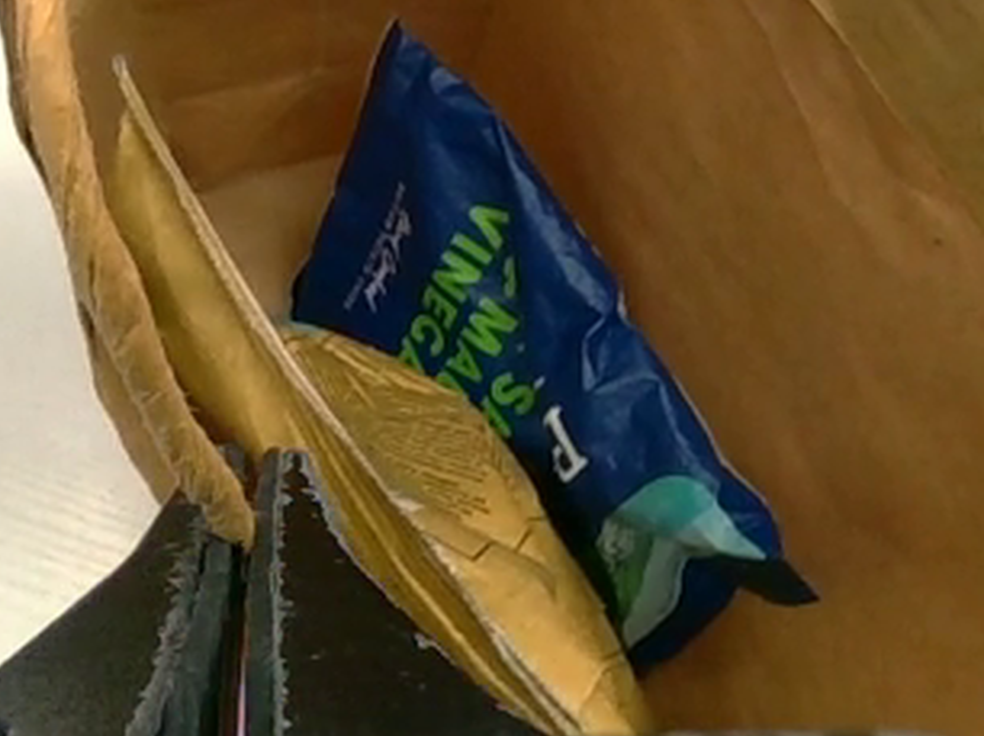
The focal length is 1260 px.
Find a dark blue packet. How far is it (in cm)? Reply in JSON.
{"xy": [519, 348], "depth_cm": 35.8}
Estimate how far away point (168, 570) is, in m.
0.10
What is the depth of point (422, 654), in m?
0.09
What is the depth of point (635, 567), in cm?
33.6
